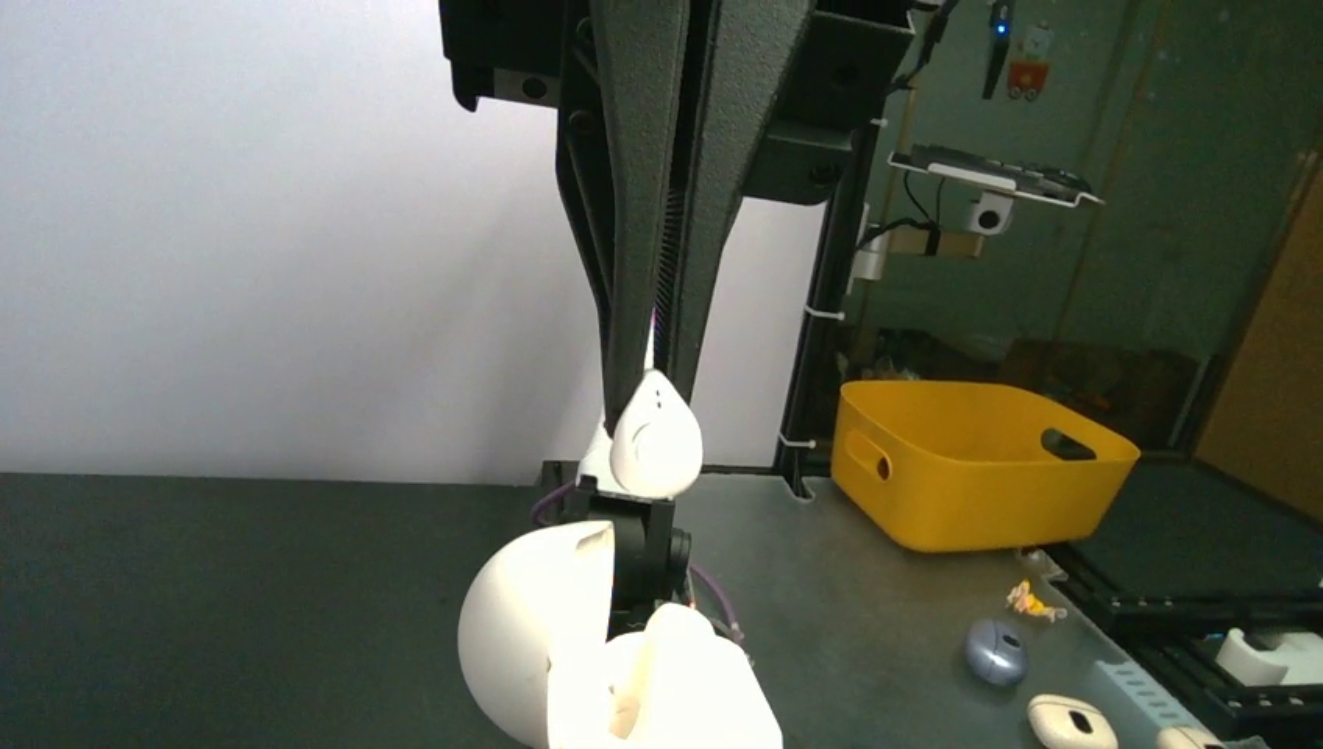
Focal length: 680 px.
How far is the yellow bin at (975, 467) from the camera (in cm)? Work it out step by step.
Physical span ≈ 31.3 cm
Opposite edges: (832, 465), (1131, 465)
Span in the image = 1131 − 832 = 299 px
Distance = focal length × physical span / span in the image = 680 × 31.3 / 299 = 71.2 cm
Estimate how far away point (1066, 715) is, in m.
0.485
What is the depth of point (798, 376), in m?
0.792
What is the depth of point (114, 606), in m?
0.497
